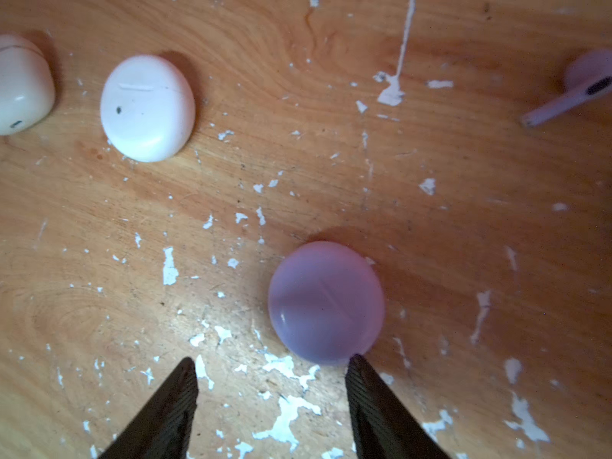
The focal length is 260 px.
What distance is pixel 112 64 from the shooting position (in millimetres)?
136

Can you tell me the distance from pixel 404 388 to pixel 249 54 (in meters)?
0.171

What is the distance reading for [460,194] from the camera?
124 mm

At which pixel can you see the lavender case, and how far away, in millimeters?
(326, 302), 109 millimeters

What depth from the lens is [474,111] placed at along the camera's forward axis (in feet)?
0.404

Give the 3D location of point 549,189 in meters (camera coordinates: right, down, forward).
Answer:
(0.100, -0.016, 0.122)

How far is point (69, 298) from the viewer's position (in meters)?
0.140

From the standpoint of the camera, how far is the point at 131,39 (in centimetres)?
13.5

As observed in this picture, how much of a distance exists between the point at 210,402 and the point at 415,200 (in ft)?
0.463

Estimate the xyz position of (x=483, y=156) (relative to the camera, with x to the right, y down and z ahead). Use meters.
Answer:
(0.076, -0.030, 0.123)

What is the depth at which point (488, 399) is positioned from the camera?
12.4 cm

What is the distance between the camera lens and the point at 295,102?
129mm

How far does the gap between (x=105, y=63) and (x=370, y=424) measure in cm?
20.9

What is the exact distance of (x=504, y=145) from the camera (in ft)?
0.402

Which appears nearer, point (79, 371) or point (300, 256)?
point (300, 256)

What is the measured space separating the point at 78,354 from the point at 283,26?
21.0cm
